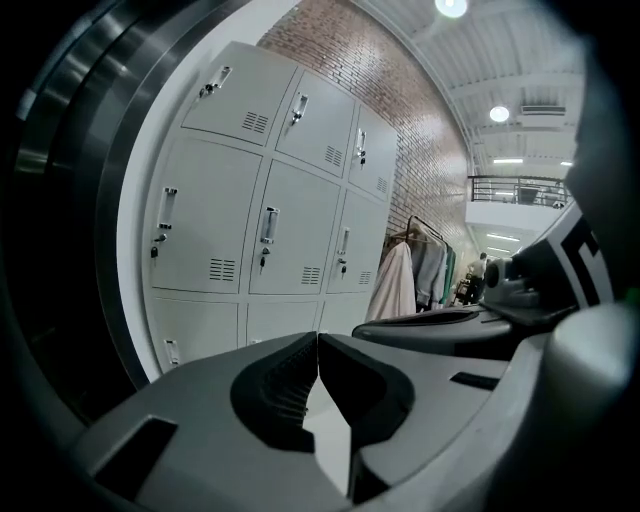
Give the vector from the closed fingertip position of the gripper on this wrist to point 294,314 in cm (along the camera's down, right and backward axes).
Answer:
(16.6, -10.1, -39.6)

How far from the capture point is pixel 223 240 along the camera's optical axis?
0.381 meters

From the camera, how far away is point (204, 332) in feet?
1.189

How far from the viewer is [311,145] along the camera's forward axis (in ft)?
1.563

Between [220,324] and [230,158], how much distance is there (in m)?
0.499

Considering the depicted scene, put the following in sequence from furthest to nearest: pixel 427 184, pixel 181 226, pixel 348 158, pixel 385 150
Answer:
1. pixel 427 184
2. pixel 385 150
3. pixel 348 158
4. pixel 181 226

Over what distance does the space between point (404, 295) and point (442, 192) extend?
174.2 centimetres

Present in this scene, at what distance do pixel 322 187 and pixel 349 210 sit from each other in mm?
143

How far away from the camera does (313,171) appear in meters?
0.490

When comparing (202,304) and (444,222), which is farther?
(444,222)

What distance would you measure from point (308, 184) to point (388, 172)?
46.5cm

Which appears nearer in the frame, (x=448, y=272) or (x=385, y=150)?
(x=385, y=150)

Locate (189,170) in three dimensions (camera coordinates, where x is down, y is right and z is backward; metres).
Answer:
(-0.228, -0.366, -0.310)

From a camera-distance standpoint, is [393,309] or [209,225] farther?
[393,309]

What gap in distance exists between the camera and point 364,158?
593mm

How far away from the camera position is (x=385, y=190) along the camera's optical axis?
67.7cm

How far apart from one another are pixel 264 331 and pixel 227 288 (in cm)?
19.2

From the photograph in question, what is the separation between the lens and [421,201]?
4.695 ft

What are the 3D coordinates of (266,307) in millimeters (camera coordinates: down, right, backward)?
(179, -176, -456)

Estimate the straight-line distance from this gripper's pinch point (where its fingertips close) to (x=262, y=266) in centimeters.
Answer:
37.9

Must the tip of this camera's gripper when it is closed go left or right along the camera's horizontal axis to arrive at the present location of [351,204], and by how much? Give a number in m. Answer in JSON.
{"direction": "right", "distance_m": 0.114}

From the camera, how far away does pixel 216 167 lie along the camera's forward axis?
0.347m

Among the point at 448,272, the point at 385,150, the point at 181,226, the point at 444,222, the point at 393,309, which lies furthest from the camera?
the point at 444,222

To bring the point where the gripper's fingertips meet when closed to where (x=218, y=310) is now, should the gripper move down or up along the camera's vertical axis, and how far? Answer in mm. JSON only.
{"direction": "down", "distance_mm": 121}

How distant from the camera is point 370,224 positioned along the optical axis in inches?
25.48

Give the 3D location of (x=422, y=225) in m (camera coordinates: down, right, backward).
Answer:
(-0.258, 0.974, -1.280)

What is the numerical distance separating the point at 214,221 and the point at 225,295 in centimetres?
21.5
